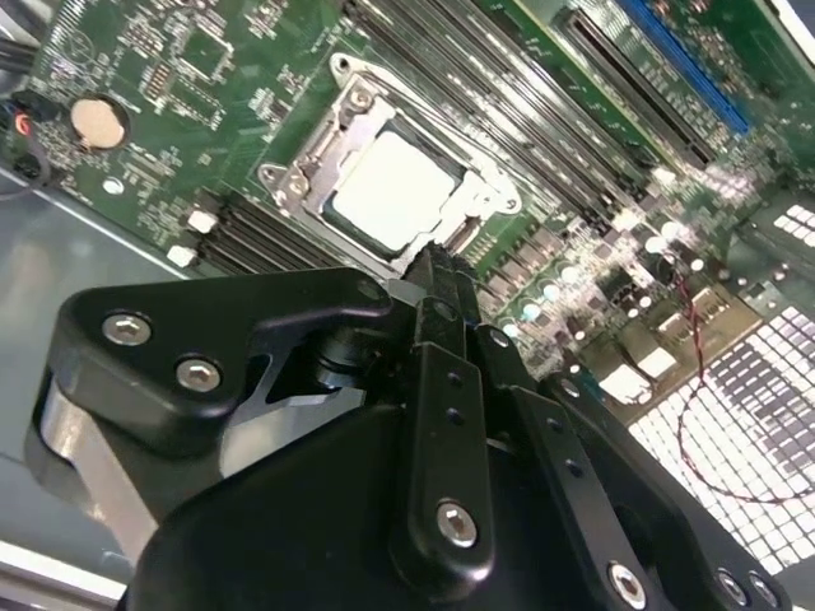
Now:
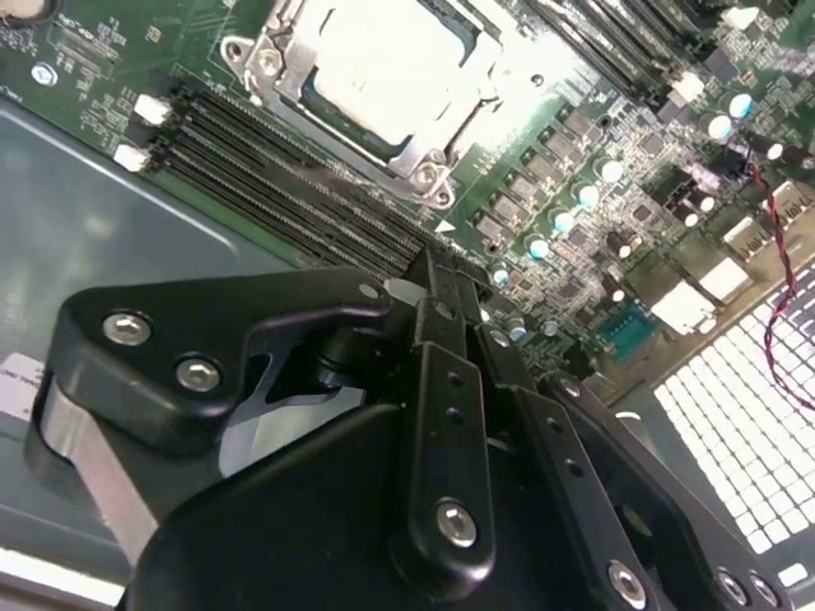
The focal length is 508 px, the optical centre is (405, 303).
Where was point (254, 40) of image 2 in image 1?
[286, 167]
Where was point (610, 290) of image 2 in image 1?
[568, 364]
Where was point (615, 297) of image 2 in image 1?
[572, 369]
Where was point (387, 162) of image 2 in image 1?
[389, 262]
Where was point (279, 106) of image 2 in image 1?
[304, 217]
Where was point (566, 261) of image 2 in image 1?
[532, 338]
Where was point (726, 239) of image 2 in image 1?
[661, 329]
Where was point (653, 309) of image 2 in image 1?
[602, 384]
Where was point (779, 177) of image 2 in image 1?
[704, 280]
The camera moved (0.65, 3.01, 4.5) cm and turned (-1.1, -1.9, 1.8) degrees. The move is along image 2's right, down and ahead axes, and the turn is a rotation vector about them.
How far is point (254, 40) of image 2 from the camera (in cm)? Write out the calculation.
Match in image 1: (286, 167)
Lens distortion: small
Without the rotation = (286, 167) rotated by (1.1, 1.9, -1.8) degrees = (299, 161)
Parallax in y = 161 − 40 = 121 px
Pixels from centre = 161 − 303 = -142 px
Depth = (focal length × move down − pixels from centre × move ahead) ÷ parallax = (508 × 3.01 − (-142) × 4.5) ÷ 121 = (1529.08 − (-639)) ÷ 121 = 2168.08 ÷ 121 = 17.9 cm
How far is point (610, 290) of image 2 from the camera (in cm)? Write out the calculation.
Match in image 1: (568, 364)
Lens distortion: small
Without the rotation = (568, 364) rotated by (1.1, 1.9, -1.8) degrees = (588, 349)
Parallax in y = 349 − 290 = 59 px
Pixels from centre = 349 − 303 = 46 px
Depth = (focal length × move down − pixels from centre × move ahead) ÷ parallax = (508 × 3.01 − 46 × 4.5) ÷ 59 = (1529.08 − 207) ÷ 59 = 1322.08 ÷ 59 = 22.4 cm
